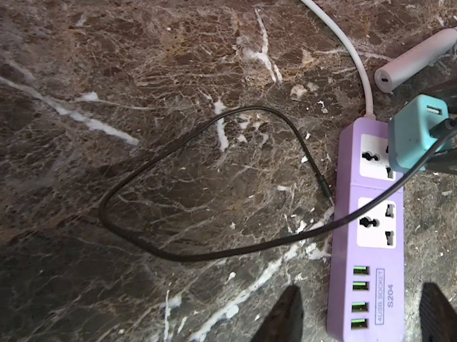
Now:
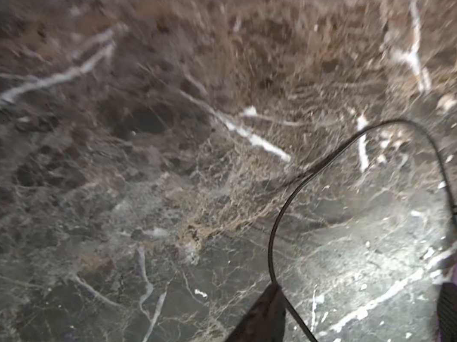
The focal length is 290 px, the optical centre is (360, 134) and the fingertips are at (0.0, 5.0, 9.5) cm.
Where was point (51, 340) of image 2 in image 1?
out of view
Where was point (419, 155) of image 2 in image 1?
[279, 134]
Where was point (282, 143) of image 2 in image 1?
[129, 127]
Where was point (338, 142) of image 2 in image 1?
[194, 124]
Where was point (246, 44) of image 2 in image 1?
[90, 37]
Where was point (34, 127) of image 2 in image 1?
out of view
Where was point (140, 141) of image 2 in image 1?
out of view
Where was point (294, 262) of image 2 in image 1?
[139, 259]
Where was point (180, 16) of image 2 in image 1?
[10, 8]
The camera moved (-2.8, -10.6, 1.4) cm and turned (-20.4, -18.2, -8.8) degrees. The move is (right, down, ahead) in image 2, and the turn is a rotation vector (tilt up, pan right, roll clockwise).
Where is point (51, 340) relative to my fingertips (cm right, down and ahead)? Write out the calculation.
In image 1: out of view, so can't triangulate
Depth ≈ 19.4 cm
Right of the camera ≈ -20.7 cm
Down from the camera ≈ 13.0 cm
From the fingertips = (right, down, depth) − fingertips = (-20.7, 13.0, 19.4) − (0.0, 5.0, 9.5) = (-20.7, 8.0, 9.9) cm
Would the fingertips close on that exact spot? no
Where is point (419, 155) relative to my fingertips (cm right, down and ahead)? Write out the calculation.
In image 1: (279, 134)
Lens distortion: small
With the camera's turn undone = (279, 134) rotated by (20.4, 18.2, 8.8) degrees = (381, 22)
Parallax in y = 22 − 155 = -133 px
Pixels from centre = 22 − 134 = -112 px
Depth = (focal length × move down − pixels from centre × move ahead) / parallax = (290 × (-10.6) − (-112) × 1.4) / (-133) = (-3074 − (-156.8)) / (-133) = -2917.2 / (-133) = 21.9 cm
Right of the camera = (x − centre x) × depth / focal length = (419 − 360) × 21.9 / 290 = 4.5 cm
Down from the camera = (y − centre y) × depth / focal length = (155 − 134) × 21.9 / 290 = 1.6 cm
From the fingertips = (right, down, depth) − fingertips = (4.5, 1.6, 21.9) − (0.0, 5.0, 9.5) = (4.5, -3.4, 12.4) cm
Would the fingertips close on that exact spot? no
